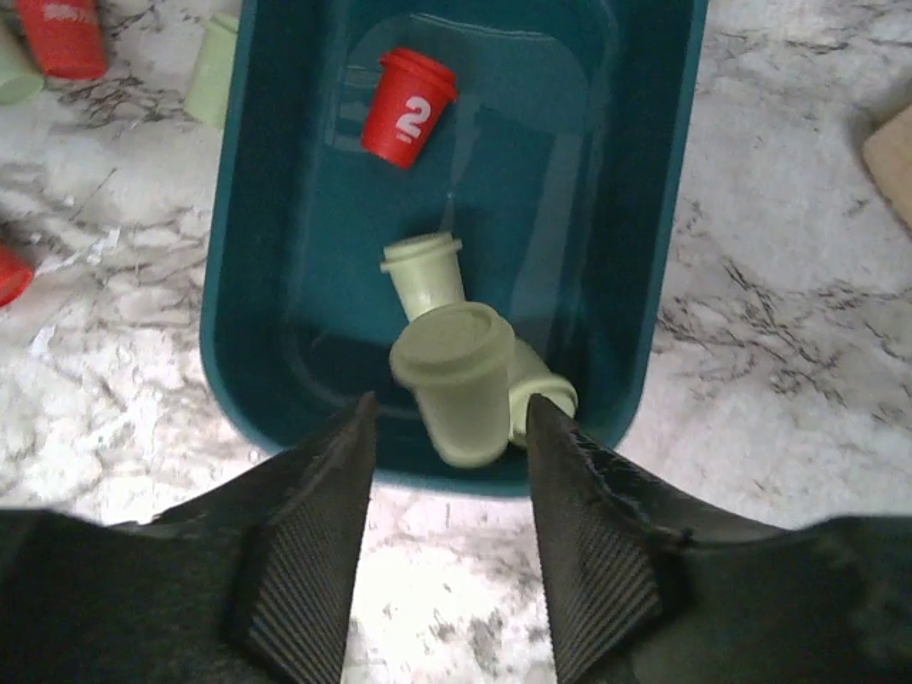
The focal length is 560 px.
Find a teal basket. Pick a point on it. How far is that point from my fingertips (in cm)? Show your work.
Where the fingertips would meet: pixel (437, 413), depth ≈ 14.9 cm
Teal basket: pixel (549, 167), depth ≈ 26.3 cm
Forward = object depth − fingertip depth = 26.3 − 14.9 = 11.4 cm
Right of the fingertips ≈ 4.8 cm
Down from the fingertips ≈ -10.2 cm
Distance = √(forward² + right² + down²) = √(11.4² + 4.8² + (-10.2)²) = 16.0 cm
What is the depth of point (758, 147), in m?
0.27
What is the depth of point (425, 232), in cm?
26.3
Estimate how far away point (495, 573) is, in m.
0.28
